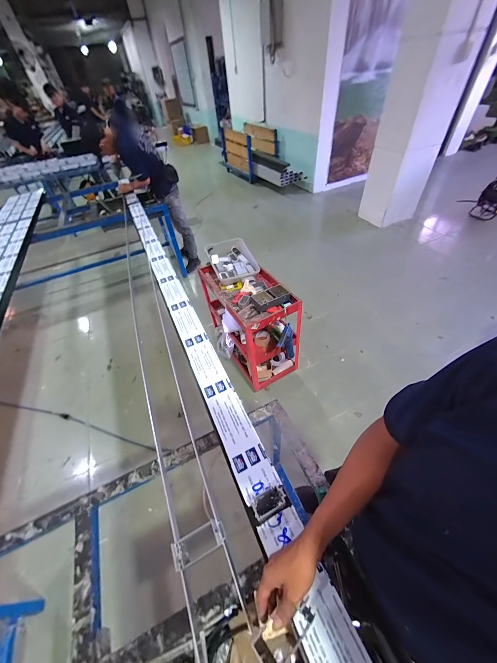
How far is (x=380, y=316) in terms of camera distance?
82.65 inches

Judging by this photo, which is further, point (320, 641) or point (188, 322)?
point (188, 322)

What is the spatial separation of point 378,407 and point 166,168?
2.458 metres

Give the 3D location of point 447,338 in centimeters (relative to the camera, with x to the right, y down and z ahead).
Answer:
(155.0, 5.1, 192.5)

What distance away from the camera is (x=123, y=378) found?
1.892 metres

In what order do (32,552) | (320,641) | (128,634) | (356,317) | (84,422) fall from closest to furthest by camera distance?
(320,641) < (128,634) < (32,552) < (84,422) < (356,317)

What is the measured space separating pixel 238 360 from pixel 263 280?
611 mm

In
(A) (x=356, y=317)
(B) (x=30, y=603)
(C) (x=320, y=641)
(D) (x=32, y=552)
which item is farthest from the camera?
(A) (x=356, y=317)

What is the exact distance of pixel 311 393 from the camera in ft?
5.459

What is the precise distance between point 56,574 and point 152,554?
20.55 inches

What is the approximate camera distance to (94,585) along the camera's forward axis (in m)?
0.575

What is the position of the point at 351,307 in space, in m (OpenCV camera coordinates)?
(0.924, -0.214, 2.224)

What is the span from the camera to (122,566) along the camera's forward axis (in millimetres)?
1097

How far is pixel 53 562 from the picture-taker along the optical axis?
4.044 ft

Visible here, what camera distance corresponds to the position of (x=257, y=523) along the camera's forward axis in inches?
22.46

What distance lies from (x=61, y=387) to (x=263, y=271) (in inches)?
69.88

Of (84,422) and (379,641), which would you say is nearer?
(379,641)

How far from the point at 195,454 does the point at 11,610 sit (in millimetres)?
1160

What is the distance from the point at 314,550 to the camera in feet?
1.371

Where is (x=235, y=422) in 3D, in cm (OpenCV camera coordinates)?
(-4.0, 27.7, 75.1)

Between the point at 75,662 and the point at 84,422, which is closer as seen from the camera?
the point at 75,662

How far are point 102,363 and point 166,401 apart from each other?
699 mm

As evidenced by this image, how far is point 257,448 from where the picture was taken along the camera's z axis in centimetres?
69.3
